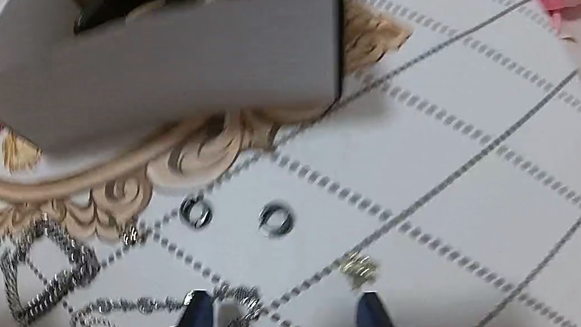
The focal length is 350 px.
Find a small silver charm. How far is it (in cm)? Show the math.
Pixel: (275, 218)
Edge pixels: (276, 201), (276, 237)
Size in pixels = 237 - 201 = 36 px
Real size ≈ 1.4 cm
Depth = focal length × real size / size in pixels = 350 × 1.4 / 36 = 13.6 cm
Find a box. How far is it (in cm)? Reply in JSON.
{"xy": [260, 39], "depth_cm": 11.0}
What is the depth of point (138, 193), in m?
0.152
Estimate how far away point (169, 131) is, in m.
0.159
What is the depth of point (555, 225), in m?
0.123
